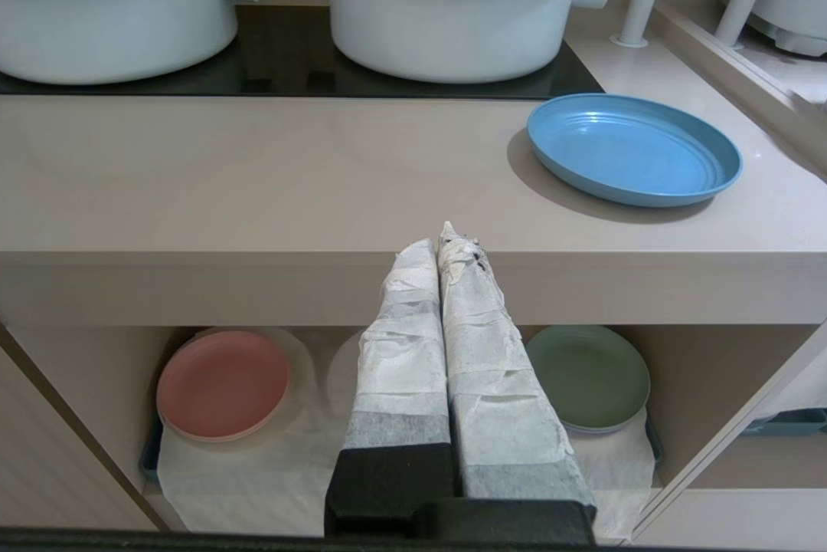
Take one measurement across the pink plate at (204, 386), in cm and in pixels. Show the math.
Actual size ~ 18.8 cm
Edges: (158, 386), (287, 386)
Apparent size = 287 - 158 = 129 px
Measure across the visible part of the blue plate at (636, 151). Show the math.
Actual size ~ 19.0 cm
Edges: (528, 130), (739, 172)
Apparent size = sqrt((739 - 528)**2 + (172 - 130)**2) = 215 px
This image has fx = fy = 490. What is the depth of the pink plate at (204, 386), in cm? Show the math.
Depth = focal length * actual size / apparent size = 490 * 18.8 / 129 = 71.4 cm
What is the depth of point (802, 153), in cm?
49.3
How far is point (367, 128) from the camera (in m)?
0.508
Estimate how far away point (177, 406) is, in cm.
71.4
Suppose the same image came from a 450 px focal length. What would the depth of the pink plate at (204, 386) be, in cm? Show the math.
Depth = focal length * actual size / apparent size = 450 * 18.8 / 129 = 65.6 cm
